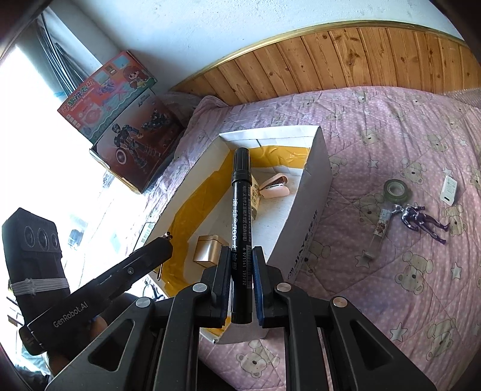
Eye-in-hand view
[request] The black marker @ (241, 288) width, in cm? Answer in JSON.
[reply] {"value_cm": 1.3}
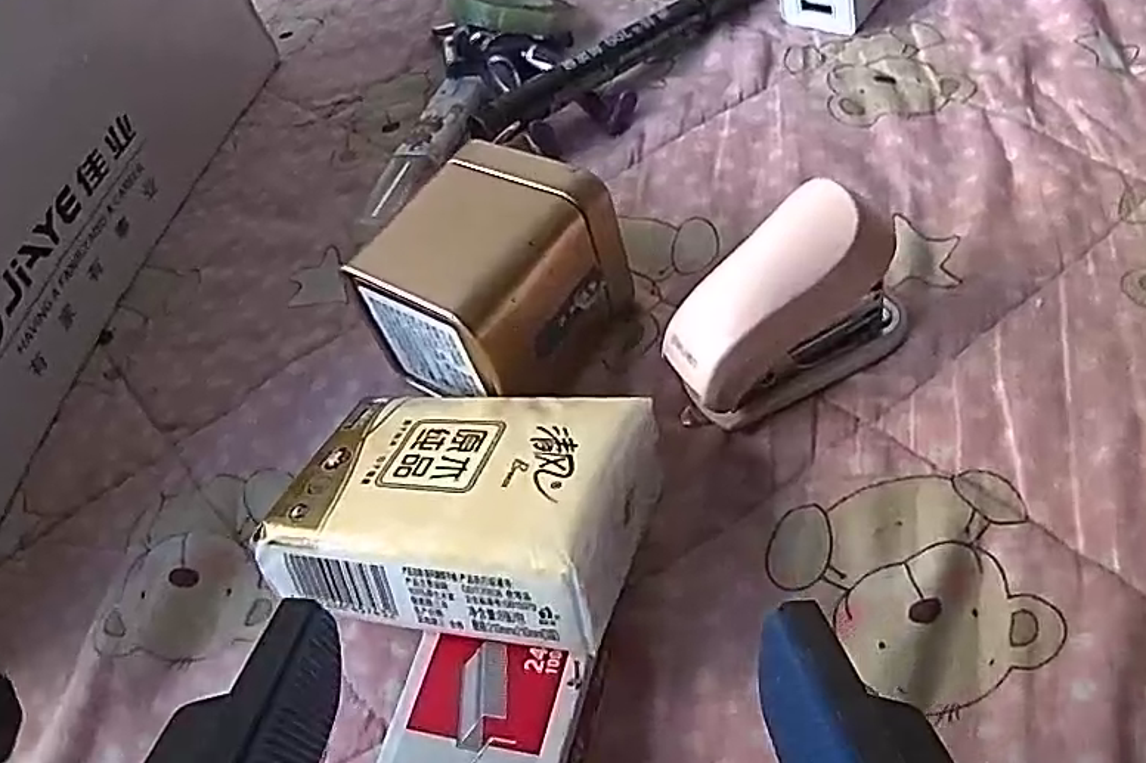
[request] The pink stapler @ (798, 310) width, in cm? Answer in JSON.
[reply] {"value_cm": 6.0}
